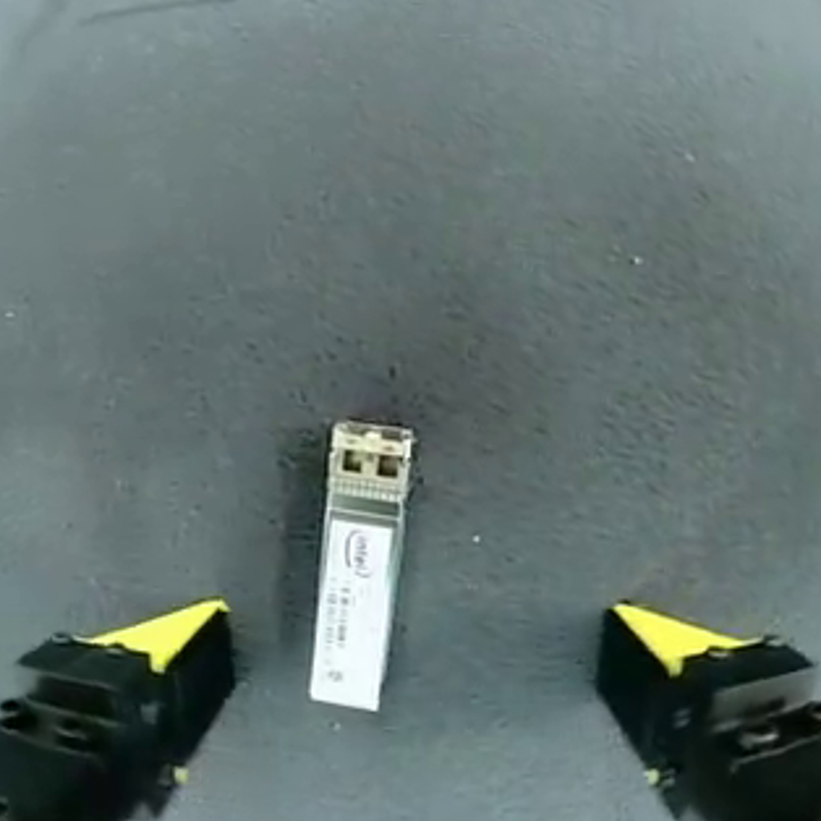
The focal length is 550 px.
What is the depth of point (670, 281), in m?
0.10
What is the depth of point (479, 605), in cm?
10.5
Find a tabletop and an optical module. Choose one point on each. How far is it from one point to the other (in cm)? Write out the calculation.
Tabletop: at (652, 192), depth ≈ 10.3 cm
Optical module: at (359, 602), depth ≈ 9.7 cm
Gap across the image ≈ 10.2 cm
Depth gap = 10.3 - 9.7 = 0.6 cm
Distance = √(gap across the image² + depth gap²) = √(10.2² + 0.6²) = 10.2 cm
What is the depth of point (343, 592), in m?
0.10
